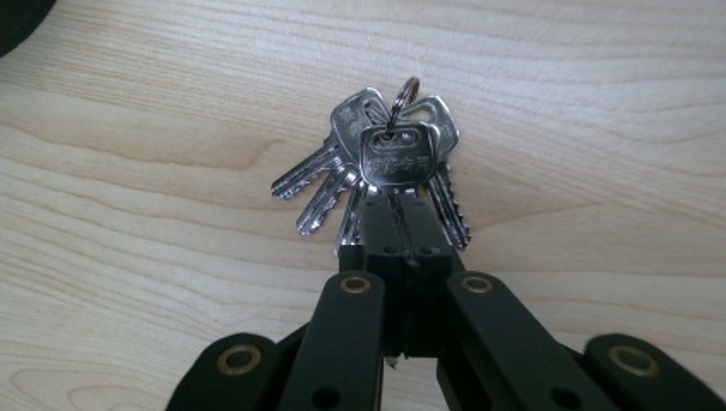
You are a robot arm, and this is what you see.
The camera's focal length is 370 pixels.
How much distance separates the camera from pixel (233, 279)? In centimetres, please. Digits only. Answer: 14.2
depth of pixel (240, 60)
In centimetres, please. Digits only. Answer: 13.1
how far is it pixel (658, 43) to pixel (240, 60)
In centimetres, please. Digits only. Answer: 13.3
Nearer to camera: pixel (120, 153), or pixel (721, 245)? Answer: pixel (721, 245)
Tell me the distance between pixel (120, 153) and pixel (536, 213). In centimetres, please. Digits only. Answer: 15.4
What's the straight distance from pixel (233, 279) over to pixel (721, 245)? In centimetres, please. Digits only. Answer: 16.3
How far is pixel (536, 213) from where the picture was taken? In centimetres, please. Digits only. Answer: 12.2
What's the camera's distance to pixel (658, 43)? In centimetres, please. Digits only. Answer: 11.0
